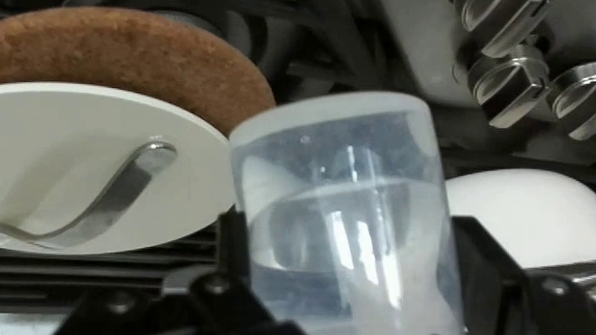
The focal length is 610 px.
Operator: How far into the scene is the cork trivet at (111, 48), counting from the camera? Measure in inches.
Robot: Approximately 10.2 inches.
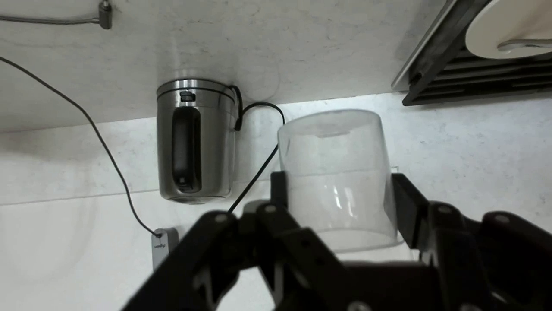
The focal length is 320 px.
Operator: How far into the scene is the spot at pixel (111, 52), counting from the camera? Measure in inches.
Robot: Approximately 16.6 inches.
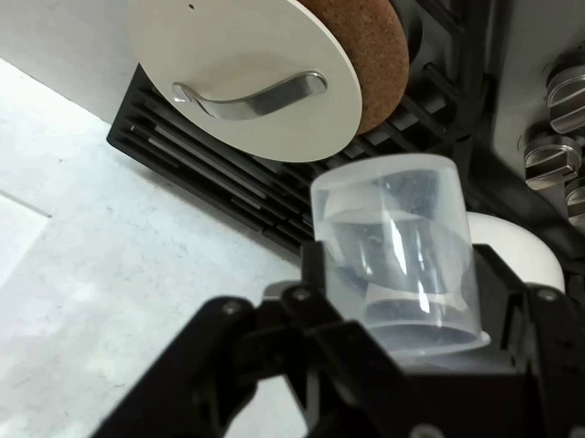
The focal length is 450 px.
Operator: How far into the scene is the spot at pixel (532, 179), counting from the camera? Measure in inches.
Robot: Approximately 14.3 inches.
